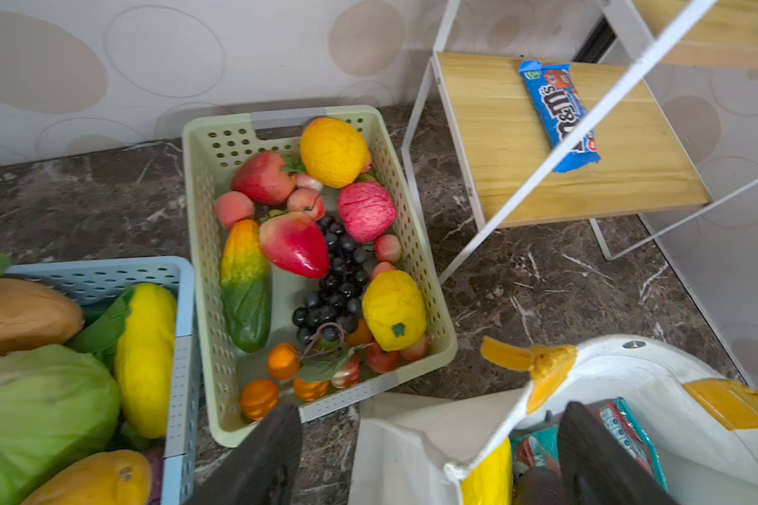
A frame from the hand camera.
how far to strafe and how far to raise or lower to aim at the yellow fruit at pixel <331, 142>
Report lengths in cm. 9.9 to the left, then 0.1 up
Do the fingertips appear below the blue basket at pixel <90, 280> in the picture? yes
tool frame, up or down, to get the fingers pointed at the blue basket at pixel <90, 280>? down
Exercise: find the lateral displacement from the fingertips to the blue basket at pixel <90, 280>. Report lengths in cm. 28.7 to the left
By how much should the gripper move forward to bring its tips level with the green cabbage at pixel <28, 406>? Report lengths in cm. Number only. 9.0
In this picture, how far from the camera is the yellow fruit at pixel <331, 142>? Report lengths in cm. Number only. 37.0
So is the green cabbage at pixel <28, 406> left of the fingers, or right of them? left
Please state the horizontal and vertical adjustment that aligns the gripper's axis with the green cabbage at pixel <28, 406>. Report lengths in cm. 25.4 to the left, then 10.5 down
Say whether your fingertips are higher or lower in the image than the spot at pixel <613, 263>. lower
